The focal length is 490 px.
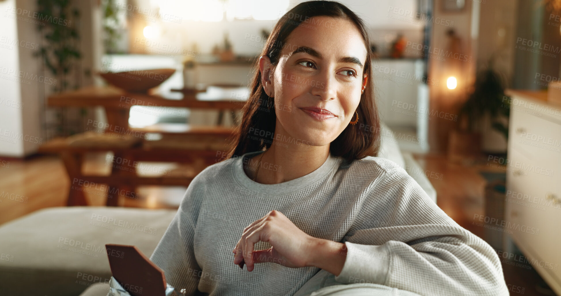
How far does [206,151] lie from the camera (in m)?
3.39

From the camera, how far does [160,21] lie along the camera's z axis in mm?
7699

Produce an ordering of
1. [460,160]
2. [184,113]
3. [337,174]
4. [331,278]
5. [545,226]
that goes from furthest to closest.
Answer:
[184,113] > [460,160] > [545,226] > [337,174] > [331,278]

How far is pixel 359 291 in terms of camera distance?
0.78 metres

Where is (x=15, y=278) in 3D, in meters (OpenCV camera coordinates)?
(-0.92, 0.45, 1.71)

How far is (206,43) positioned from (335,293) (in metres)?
7.42

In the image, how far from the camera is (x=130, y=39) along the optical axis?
25.6 ft

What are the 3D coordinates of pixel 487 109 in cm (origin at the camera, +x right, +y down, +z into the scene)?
(218, -41, 522)

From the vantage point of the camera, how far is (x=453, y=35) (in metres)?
5.46

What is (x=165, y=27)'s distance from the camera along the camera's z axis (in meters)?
7.70

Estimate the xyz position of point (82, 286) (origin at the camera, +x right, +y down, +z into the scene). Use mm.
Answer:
(-683, 477, 1706)

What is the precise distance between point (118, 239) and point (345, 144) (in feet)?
3.90

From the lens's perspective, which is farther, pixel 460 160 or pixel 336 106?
pixel 460 160

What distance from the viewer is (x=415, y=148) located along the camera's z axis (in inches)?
235

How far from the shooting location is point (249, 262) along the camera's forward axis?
0.87m

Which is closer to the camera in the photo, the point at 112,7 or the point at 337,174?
the point at 337,174

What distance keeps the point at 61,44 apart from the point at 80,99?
8.56 feet

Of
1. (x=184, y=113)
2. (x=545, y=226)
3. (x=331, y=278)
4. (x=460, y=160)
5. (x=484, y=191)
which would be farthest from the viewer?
(x=184, y=113)

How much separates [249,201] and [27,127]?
4.83m

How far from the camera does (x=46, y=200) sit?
12.5ft

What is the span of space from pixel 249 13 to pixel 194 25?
89cm

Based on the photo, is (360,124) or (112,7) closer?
(360,124)

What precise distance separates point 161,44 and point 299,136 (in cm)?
728
